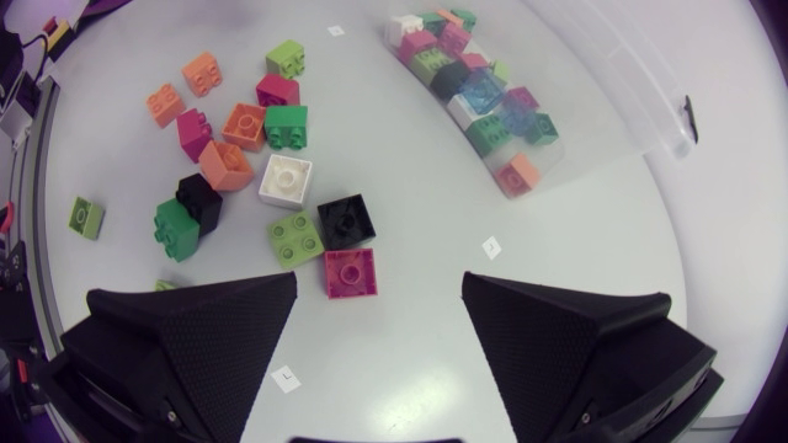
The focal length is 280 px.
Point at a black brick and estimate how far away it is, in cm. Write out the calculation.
Location: (341, 220)
Edge pixels: (337, 199), (351, 246)
Size in pixels = √((351 − 337)² + (246 − 199)²) = 49 px
True size ≈ 3.4 cm
Depth = focal length × true size / size in pixels = 280 × 3.4 / 49 = 19.4 cm
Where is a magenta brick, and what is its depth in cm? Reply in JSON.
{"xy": [349, 271], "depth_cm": 18.5}
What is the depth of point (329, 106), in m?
0.237
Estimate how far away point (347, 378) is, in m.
0.173
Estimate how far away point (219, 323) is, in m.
0.054
